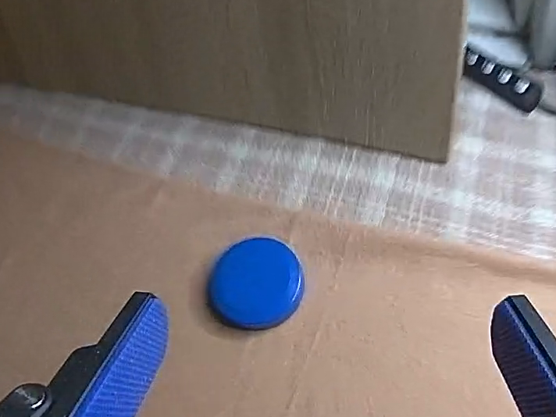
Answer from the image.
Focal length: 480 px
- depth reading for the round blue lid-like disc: 0.247 meters
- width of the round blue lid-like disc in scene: 0.051 meters
